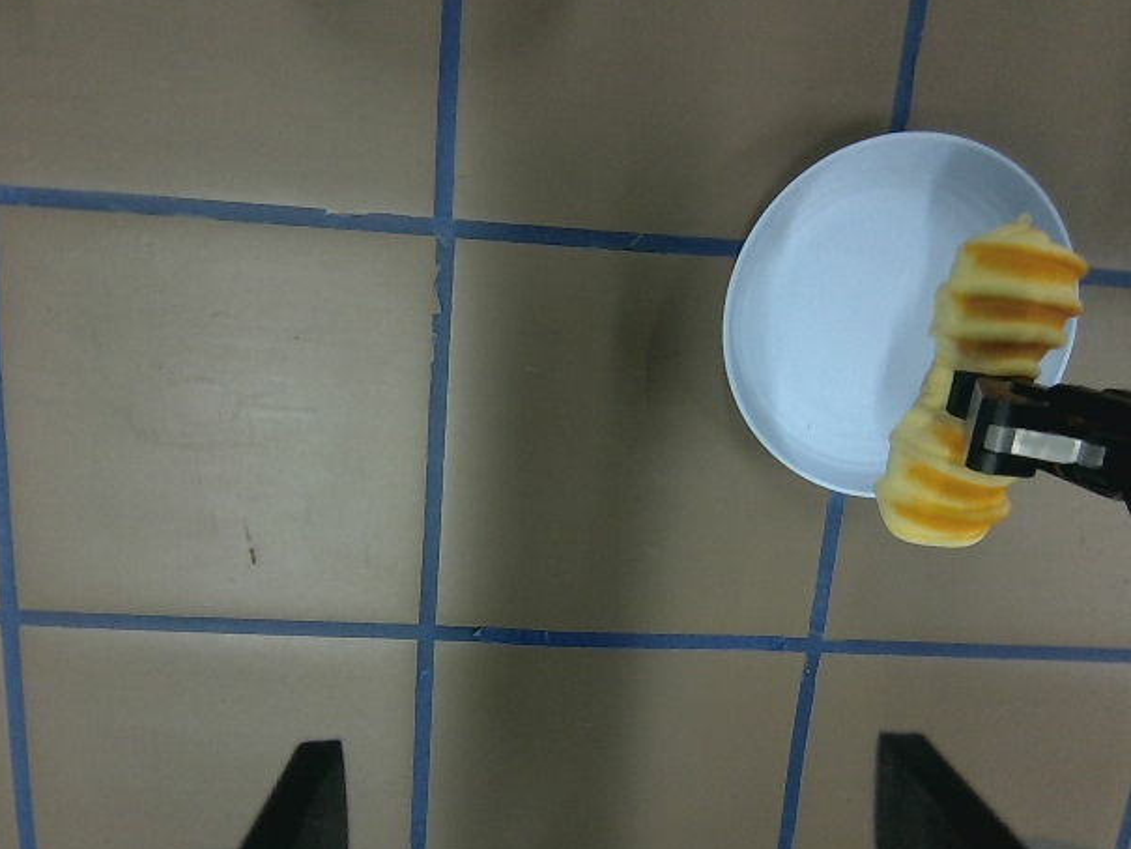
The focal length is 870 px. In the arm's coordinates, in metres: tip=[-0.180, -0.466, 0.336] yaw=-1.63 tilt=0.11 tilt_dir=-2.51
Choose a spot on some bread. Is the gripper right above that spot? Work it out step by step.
Bread: at (946, 492)
Going straight down, the gripper lands at: (521, 426)
Gap right in the picture ≈ 0.168 m
Gap up in the picture ≈ -0.005 m
Picture right, in the arm's axes = (cos(yaw), sin(yaw)) = (cos(-1.63), sin(-1.63)) = (-0.059, -0.998)
Picture up, in the arm's axes = (-sin(yaw), cos(yaw)) = (0.998, -0.059)
Move = gap right · picture right + gap up · picture up = 0.168 · (-0.059, -0.998) + (-0.005) · (0.998, -0.059) = (-0.015, -0.167) m
Goal = tip + move = (-0.180, -0.466) + (-0.015, -0.167) = (-0.195, -0.633) m
Distance to move = √((-0.015)² + (-0.167)²) = 0.168 m
Lined up (within 0.02 m)? 0.168 ≥ 0.02, so no
